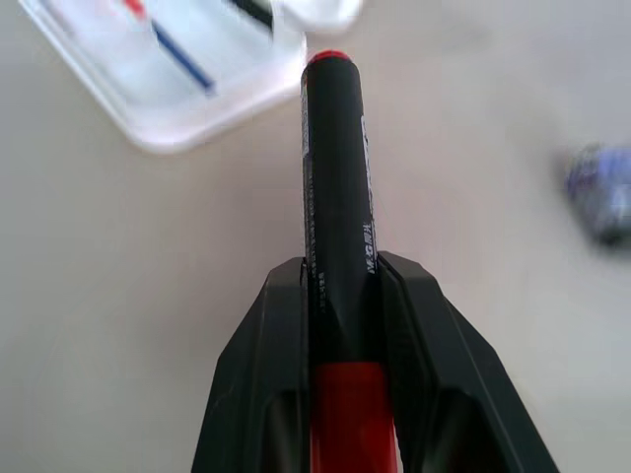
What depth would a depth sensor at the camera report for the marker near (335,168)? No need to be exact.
approx. 4 in

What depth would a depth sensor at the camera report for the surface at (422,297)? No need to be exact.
approx. 3 in

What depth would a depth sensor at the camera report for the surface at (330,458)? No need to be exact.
approx. 3 in

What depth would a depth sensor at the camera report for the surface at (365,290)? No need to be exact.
approx. 3 in

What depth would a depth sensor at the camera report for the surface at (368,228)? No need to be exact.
approx. 4 in

